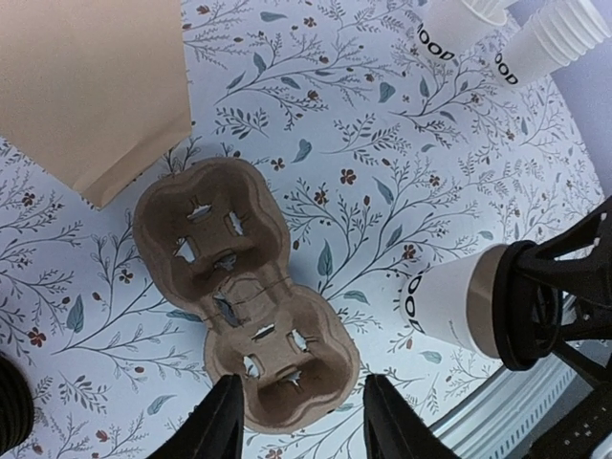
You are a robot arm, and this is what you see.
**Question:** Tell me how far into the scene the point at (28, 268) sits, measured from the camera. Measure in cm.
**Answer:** About 21.9 cm.

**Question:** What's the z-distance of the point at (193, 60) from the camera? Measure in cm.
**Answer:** About 29.3 cm from the camera.

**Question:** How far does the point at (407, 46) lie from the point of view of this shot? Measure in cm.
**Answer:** It's 37.0 cm away.

